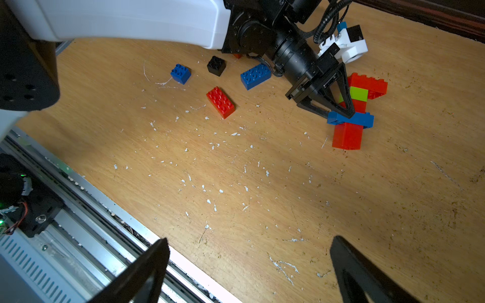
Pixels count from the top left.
lens-to-blue brick at (253, 77) distance (centimetres) = 37.5
left or right from the fingertips to the blue brick at (253, 77) = right
Aim at the blue brick at (253, 77) image vertical direction = up
